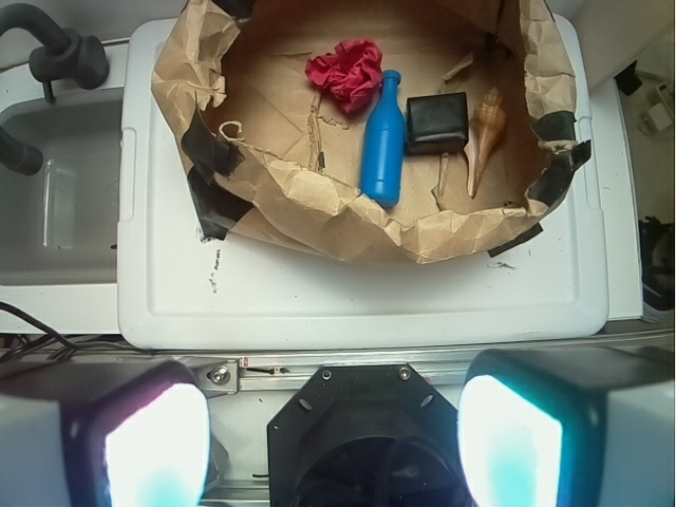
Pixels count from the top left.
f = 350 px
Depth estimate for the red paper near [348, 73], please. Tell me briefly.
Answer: Maybe 28.1 centimeters.
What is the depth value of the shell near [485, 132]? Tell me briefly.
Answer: The depth is 27.5 centimeters.
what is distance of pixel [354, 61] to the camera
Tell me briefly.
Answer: Depth: 28.0 centimeters.
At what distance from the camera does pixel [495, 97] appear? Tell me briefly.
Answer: 27.4 centimeters, roughly.
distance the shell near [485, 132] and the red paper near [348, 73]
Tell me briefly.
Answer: Estimated: 12.1 centimeters.
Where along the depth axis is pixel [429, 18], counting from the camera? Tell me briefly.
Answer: Maybe 29.0 centimeters.
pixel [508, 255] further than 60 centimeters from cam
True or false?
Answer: False
